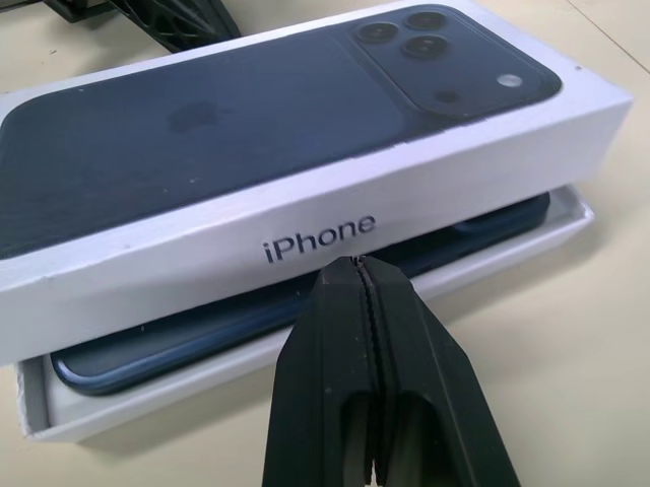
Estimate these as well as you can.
- How far into the scene is the white box at (208, 371), counting from the camera, in cm?
- roughly 11 centimetres
- I want to know how far the point at (482, 285) is from the camera. Measure in cm.
- roughly 14 centimetres
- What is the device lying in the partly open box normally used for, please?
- Making calls and using apps
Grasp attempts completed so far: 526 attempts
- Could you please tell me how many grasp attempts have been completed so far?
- So far, 526 grasp attempts have been completed.
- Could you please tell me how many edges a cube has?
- A cube has 12 edges.
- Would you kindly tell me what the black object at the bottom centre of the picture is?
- A gripper's jaws
- Tell me which of the point at (350, 344) and the dark blue phone at (172, 340) sits nearer to the lens.
- the point at (350, 344)
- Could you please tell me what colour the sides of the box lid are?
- White
